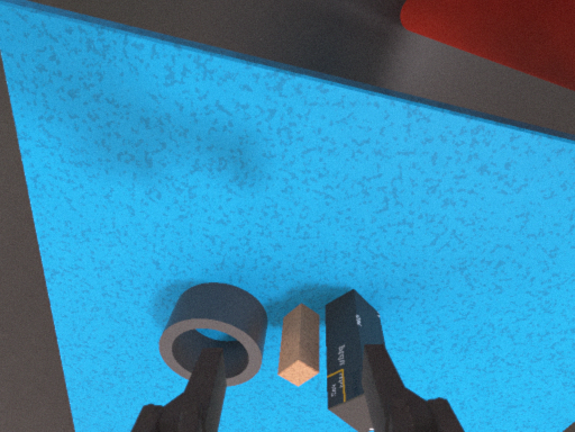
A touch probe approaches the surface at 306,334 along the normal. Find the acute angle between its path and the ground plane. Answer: 0°
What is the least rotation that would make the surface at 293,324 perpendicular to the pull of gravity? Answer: 90°
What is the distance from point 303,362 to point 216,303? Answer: 0.097 meters
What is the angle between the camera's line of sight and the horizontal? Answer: 58°
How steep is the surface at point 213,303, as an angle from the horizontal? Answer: 90°
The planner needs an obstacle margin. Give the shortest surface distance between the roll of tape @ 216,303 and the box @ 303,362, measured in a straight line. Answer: 0.017 meters
